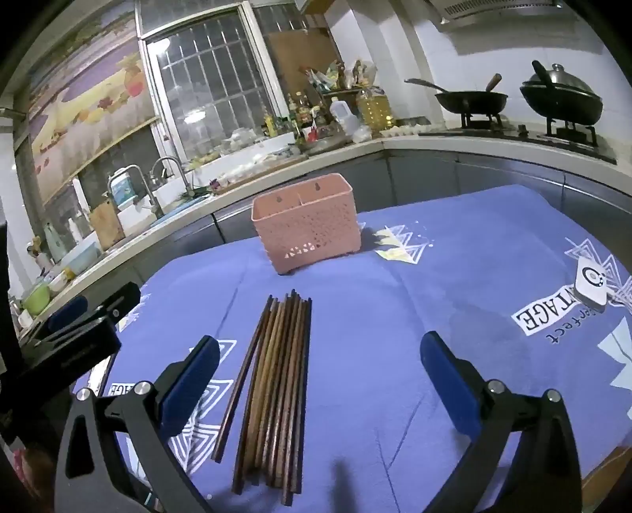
- What is the distance between the camera and pixel 292,433 in centimetres?
- 18.1 cm.
- Estimate the real-world distance between pixel 292,433 and pixel 199,371. Report lengths in centimetres.
- About 14.0 cm apart.
- how far away is pixel 509,207 from the camera in this shot
Report lengths in centimetres.
- That's 37.9 cm.
- Distance of pixel 296,397 from the lens in centimetres?
- Approximately 21.3 cm.
- Quick check: how far is pixel 231,126 from pixel 170,212 in centimetres?
- Close to 71.6 cm.
- distance from pixel 296,397 to pixel 217,135 in centimetres?
- About 158.3 cm apart.
- depth of pixel 231,126
Report lengths in centimetres.
- Close to 130.2 cm.
